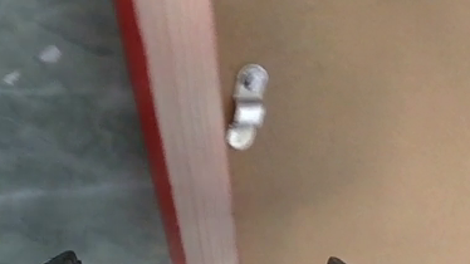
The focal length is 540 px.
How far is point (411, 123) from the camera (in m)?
0.171
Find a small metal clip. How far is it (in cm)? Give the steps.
Pixel: (253, 77)
Edges: (241, 150), (256, 65)
Size in the image = √((256 − 241)² + (150 − 65)²) = 86 px
Physical size ≈ 2.3 cm
Depth = focal length × physical size / size in the image = 540 × 2.3 / 86 = 14.4 cm
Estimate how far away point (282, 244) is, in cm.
17.9
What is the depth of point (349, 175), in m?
0.173
